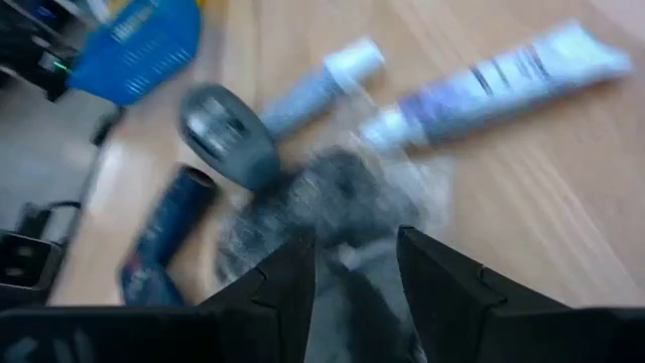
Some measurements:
1. Can you tell how far pixel column 84, row 202 is from the camera? A rough figure will do. Write numbers in words.
Thirty-four centimetres.
2. How far is pixel column 367, row 57 away from pixel column 122, row 65? A rough figure will do. Write numbers in words.
Thirty centimetres.
3. Please report the distance between the lens and pixel column 367, row 57. A rough figure will do. Write numbers in words.
Eighteen centimetres.
4. Camera distance of pixel column 251, row 231? A rough figure will do. Write numbers in words.
Seventeen centimetres.
5. What is the depth value of pixel column 90, row 213? A rough figure will do. Write numbers in words.
Thirty-two centimetres.
6. Looking at this photo, what's the depth of pixel column 338, row 85? A rough figure will do. Write numbers in words.
Nineteen centimetres.
